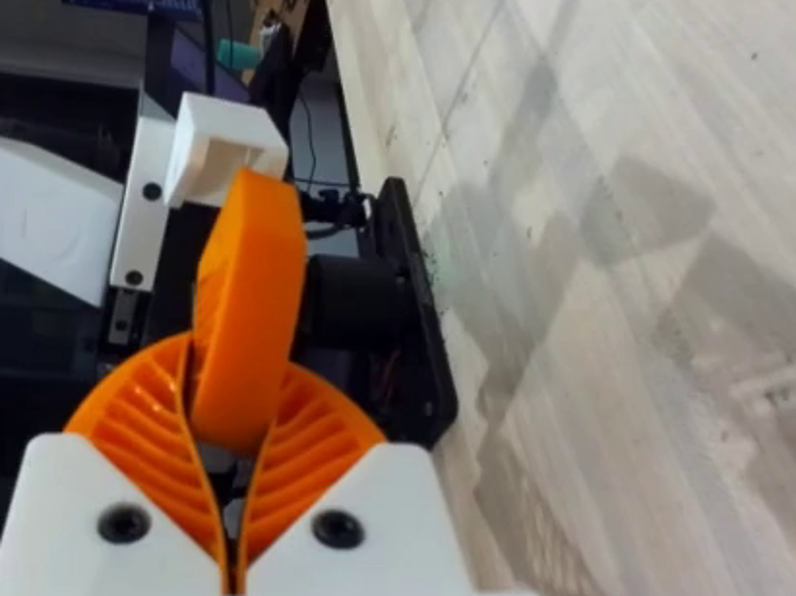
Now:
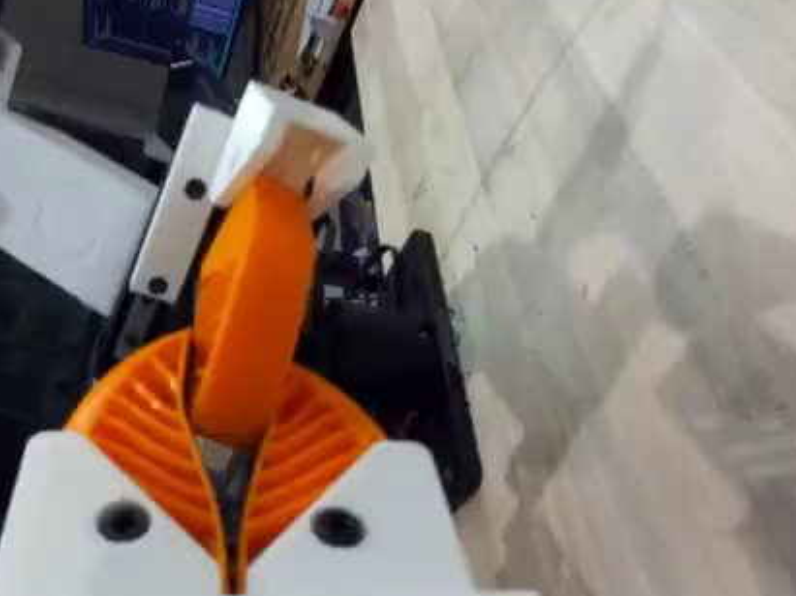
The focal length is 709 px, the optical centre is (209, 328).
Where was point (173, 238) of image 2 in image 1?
[140, 236]
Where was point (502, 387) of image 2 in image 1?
[469, 324]
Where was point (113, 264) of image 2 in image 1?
[94, 262]
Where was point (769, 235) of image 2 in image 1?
[665, 179]
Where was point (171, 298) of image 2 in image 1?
[148, 287]
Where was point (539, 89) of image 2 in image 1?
[485, 36]
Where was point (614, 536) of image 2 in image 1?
[560, 453]
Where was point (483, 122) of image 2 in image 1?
[441, 68]
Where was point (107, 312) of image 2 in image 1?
[97, 304]
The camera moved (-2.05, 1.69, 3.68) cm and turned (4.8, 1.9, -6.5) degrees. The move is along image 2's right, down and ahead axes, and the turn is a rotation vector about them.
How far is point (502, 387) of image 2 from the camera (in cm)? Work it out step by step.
Same point in image 1: (469, 324)
Lens distortion: small
With the camera's turn undone = (469, 324) rotated by (-4.8, -1.9, 6.5) degrees = (439, 411)
Parallax in x = 439 - 502 = -63 px
Pixels from centre = 439 - 209 = 230 px
Depth = (focal length * move right - pixels from centre * move ahead) / parallax = (709 * (-2.05) - 230 * 3.68) / (-63) = (-1453.45 - 846.4) / (-63) = -2299.85 / (-63) = 36.5 cm
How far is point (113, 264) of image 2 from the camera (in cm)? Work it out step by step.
Same point in image 1: (94, 262)
Lens distortion: small
With the camera's turn undone = (94, 262) rotated by (-4.8, -1.9, 6.5) degrees = (75, 307)
Parallax in y = 307 - 264 = 43 px
Pixels from centre = 307 - 328 = -21 px
Depth = (focal length * move down - pixels from centre * move ahead) / parallax = (709 * 1.69 - (-21) * 3.68) / 43 = (1198.21 - (-77.28)) / 43 = 1275.49 / 43 = 29.7 cm
